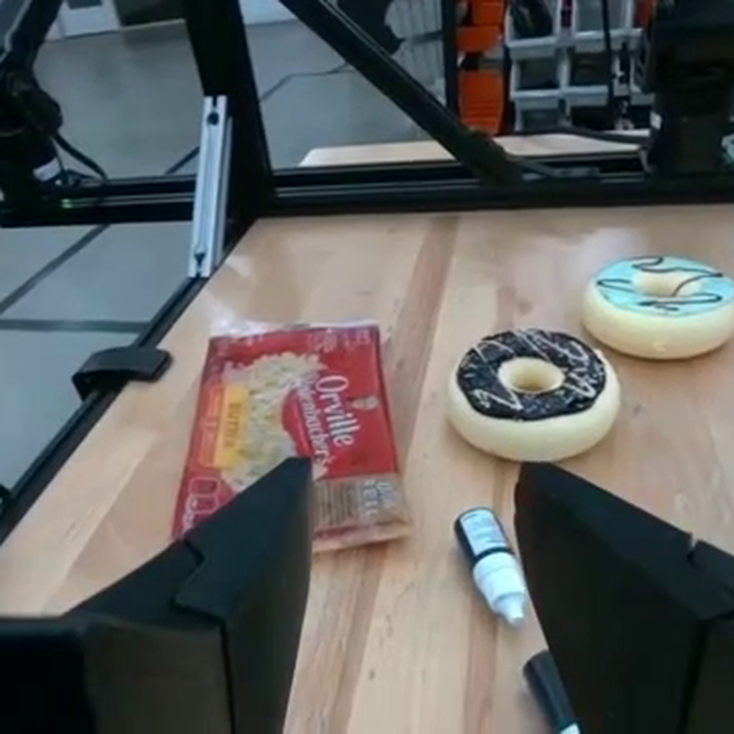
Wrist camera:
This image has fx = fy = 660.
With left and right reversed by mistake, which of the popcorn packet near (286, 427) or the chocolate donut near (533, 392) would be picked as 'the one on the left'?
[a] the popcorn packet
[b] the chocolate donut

[b] the chocolate donut

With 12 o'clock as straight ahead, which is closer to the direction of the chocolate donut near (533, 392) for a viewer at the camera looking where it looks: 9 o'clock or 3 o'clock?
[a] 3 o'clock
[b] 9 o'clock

[a] 3 o'clock

